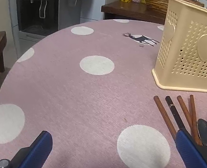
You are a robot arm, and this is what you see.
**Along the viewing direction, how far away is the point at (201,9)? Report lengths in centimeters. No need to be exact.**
17 cm

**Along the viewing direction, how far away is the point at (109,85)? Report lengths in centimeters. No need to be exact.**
26 cm

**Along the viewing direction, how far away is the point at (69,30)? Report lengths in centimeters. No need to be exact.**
45 cm

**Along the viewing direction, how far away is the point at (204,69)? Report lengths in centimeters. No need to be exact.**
24 cm

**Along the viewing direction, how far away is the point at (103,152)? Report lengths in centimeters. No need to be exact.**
17 cm

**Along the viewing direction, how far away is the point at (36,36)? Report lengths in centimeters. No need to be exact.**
82 cm

